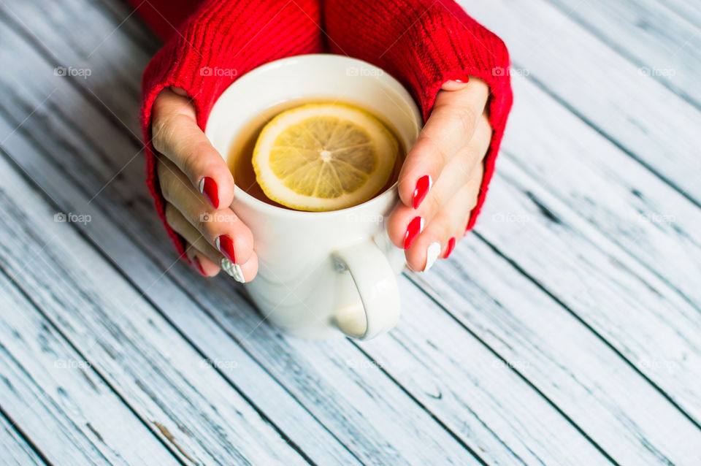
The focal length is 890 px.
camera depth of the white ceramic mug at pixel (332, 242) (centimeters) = 33.1
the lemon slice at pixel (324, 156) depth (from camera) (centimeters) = 37.0
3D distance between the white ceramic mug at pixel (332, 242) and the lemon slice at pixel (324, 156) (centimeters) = 5.3
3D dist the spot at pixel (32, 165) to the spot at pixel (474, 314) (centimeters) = 23.7
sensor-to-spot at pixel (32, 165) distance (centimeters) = 45.7
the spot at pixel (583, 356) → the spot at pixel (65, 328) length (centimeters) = 24.2
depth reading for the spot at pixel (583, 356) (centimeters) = 41.1
